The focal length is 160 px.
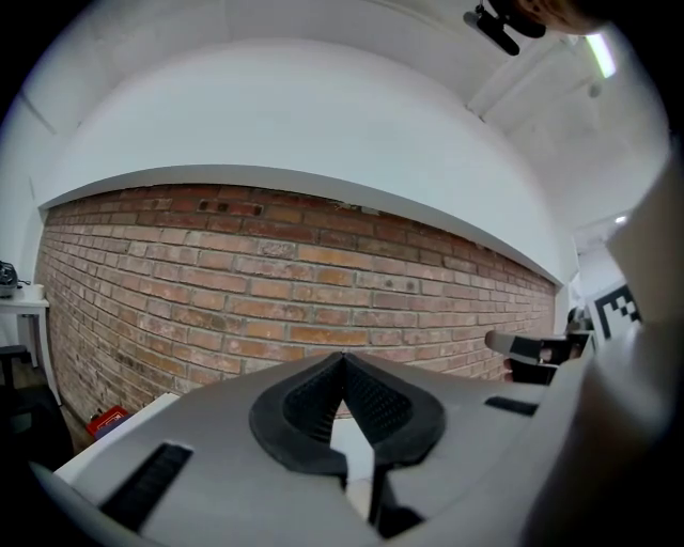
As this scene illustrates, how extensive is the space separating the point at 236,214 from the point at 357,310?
486 mm

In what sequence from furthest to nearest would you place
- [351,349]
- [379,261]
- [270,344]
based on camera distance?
[379,261], [351,349], [270,344]

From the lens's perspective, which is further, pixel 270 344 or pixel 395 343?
pixel 395 343

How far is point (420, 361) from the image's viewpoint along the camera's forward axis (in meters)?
0.510

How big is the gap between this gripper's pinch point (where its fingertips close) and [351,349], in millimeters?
392

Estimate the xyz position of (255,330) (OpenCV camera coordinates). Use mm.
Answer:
(-241, 157, 409)

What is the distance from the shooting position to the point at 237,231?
0.436 meters

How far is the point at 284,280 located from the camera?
1.480 ft

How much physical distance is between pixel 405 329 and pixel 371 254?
0.279 meters

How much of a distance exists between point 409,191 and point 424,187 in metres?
0.072

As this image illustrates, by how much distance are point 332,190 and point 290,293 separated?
31.6 centimetres

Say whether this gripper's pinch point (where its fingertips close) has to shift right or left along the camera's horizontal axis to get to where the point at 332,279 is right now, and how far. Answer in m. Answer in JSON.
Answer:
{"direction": "left", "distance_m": 0.036}

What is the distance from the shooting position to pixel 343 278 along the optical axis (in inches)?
19.27

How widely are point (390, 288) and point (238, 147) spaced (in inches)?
24.23

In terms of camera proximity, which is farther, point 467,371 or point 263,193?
point 467,371

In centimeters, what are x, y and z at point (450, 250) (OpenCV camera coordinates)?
(46.3, -10.5, 61.3)

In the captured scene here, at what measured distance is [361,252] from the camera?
515mm

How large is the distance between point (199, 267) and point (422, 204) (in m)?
0.697

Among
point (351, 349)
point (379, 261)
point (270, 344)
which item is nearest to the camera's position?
point (270, 344)

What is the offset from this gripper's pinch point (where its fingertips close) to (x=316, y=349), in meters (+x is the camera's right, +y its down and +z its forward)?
(-0.081, 0.163, 0.328)

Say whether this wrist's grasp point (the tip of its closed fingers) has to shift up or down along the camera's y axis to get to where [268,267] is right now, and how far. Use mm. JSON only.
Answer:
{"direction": "up", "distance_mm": 74}

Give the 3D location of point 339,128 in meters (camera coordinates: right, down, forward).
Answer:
(-0.009, -0.453, 0.399)

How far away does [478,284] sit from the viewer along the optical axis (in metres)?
0.636

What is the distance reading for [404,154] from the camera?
1.453 ft

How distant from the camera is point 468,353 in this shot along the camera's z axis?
0.575m

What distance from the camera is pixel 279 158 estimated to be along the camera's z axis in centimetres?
34.3

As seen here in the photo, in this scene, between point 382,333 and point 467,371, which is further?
point 467,371
